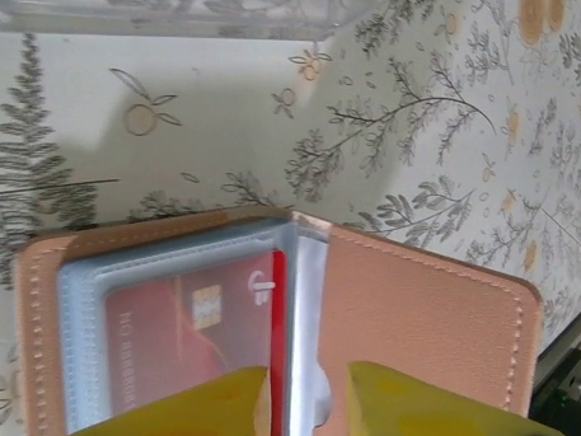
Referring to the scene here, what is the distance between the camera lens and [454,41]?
0.227 meters

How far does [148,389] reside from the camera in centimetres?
11.4

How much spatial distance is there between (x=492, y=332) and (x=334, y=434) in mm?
58

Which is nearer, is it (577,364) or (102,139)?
(102,139)

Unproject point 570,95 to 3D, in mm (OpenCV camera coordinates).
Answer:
(205, -89, 355)

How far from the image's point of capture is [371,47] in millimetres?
185

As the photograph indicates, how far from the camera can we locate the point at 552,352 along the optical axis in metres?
0.432

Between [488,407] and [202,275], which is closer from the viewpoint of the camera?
[488,407]

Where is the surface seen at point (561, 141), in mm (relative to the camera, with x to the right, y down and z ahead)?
(198, -56, 354)

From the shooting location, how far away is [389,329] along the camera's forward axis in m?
0.116

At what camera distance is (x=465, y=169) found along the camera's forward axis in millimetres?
255

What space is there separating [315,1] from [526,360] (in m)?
0.121

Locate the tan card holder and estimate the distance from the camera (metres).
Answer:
[422, 308], 0.110 metres

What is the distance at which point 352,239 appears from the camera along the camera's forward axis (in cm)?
12.1

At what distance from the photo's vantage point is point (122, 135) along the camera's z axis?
12.3 centimetres

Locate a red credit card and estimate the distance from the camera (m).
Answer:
[181, 326], 0.117 m

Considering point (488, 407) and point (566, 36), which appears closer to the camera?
point (488, 407)

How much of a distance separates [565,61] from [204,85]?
0.986ft
